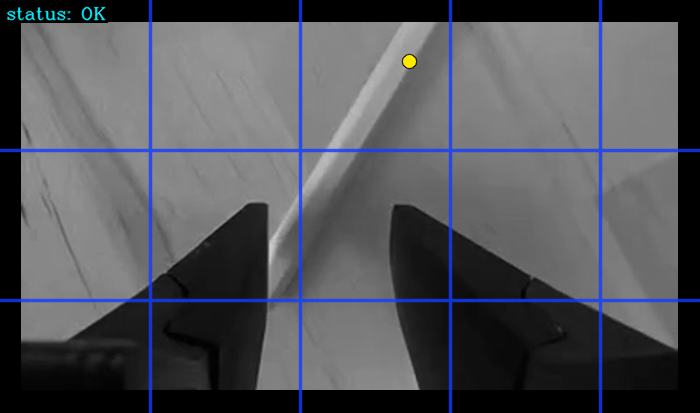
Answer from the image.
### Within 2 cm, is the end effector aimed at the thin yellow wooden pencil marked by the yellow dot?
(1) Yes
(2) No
2

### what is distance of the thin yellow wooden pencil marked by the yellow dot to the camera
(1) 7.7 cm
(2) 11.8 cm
2

